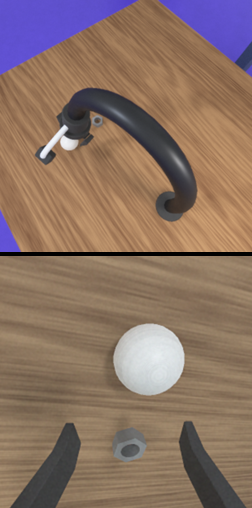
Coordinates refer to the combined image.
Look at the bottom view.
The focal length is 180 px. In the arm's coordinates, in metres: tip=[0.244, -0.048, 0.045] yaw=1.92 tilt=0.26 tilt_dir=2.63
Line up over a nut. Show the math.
Nut: pixel (131, 449)
Going straight down, the gripper lands at: (113, 368)
Error right in the image ≈ 0.014 m
Error up in the image ≈ -0.119 m
Image right, in the arm's axes = (cos(yaw), sin(yaw)) = (cos(1.92), sin(1.92)) = (-0.342, 0.940)
Image up, in the arm's axes = (-sin(yaw), cos(yaw)) = (-0.940, -0.342)
Move = error right · image right + error up · image up = 0.014 · (-0.342, 0.940) + (-0.119) · (-0.940, -0.342) = (0.107, 0.054) m
Goal = tip + move = (0.244, -0.048) + (0.107, 0.054) = (0.351, 0.006) m
Distance to move = √(0.107² + 0.054²) = 0.120 m
Already lined up (within 0.02 m)? 0.120 ≥ 0.02, so no
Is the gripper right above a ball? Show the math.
Ball: pixel (149, 359)
Going straight down, the gripper lands at: (113, 368)
Error right in the image ≈ 0.023 m
Error up in the image ≈ 0.031 m
Image right, in the arm's axes = (cos(yaw), sin(yaw)) = (cos(1.92), sin(1.92)) = (-0.342, 0.940)
Image up, in the arm's axes = (-sin(yaw), cos(yaw)) = (-0.940, -0.342)
Move = error right · image right + error up · image up = 0.023 · (-0.342, 0.940) + 0.031 · (-0.940, -0.342) = (-0.037, 0.011) m
Goal = tip + move = (0.244, -0.048) + (-0.037, 0.011) = (0.207, -0.037) m
Distance to move = √((-0.037)² + 0.011²) = 0.039 m
Lined up (within 0.02 m)? 0.039 ≥ 0.02, so no
